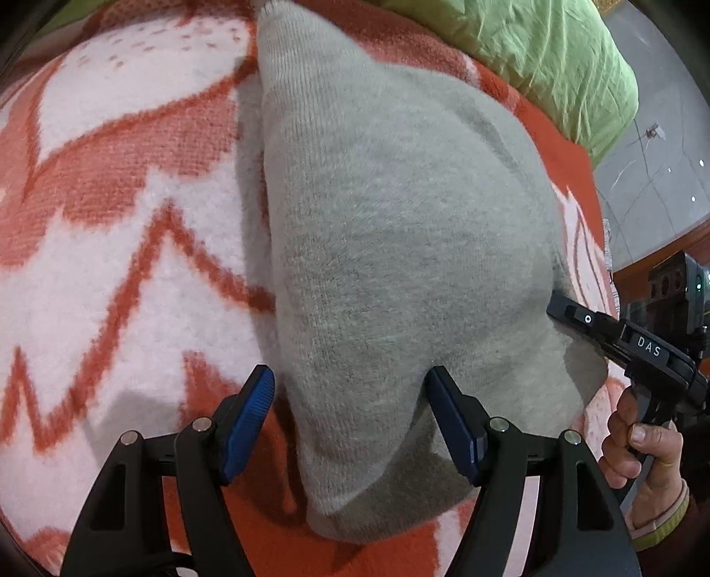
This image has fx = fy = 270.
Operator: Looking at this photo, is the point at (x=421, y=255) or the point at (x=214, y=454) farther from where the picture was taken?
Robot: point at (x=421, y=255)
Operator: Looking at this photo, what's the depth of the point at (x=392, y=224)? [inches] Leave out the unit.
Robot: 3.9
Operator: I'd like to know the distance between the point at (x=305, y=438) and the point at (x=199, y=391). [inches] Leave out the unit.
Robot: 1.9
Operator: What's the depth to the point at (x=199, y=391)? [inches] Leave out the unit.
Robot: 3.9
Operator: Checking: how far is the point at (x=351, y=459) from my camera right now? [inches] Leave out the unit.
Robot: 3.7
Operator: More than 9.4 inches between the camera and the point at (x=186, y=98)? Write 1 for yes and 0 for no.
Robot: 0
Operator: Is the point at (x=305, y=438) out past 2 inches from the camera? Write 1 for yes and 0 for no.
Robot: 1
